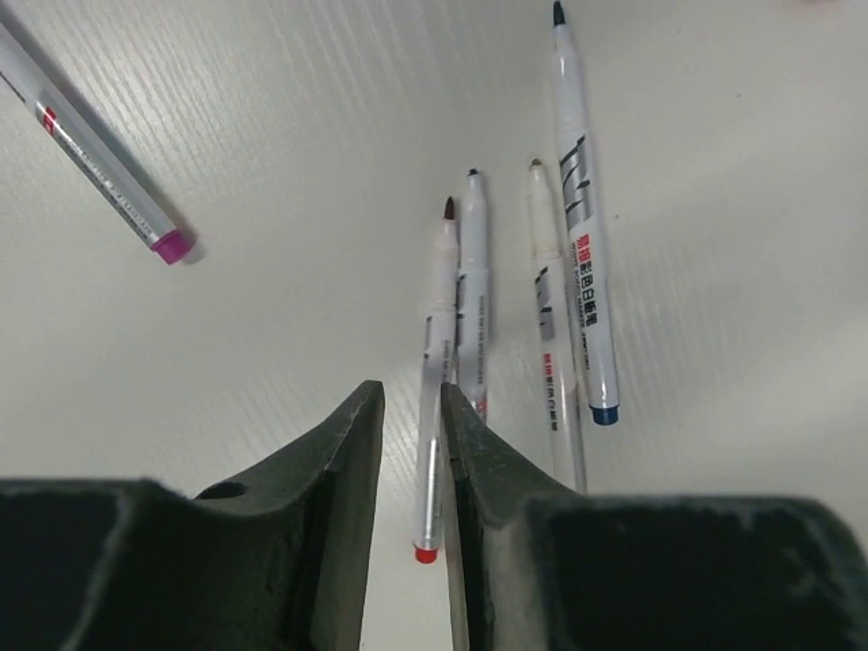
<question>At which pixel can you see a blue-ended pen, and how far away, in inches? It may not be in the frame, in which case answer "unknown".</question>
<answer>(x=582, y=259), 6.9 in</answer>
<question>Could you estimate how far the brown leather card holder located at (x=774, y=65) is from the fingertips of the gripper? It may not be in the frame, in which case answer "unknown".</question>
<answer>unknown</answer>
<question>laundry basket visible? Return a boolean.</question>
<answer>false</answer>
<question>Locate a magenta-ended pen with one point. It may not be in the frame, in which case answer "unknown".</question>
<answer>(x=102, y=155)</answer>
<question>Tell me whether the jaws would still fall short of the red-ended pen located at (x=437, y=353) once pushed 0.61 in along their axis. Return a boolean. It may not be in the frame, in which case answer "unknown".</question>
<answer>true</answer>
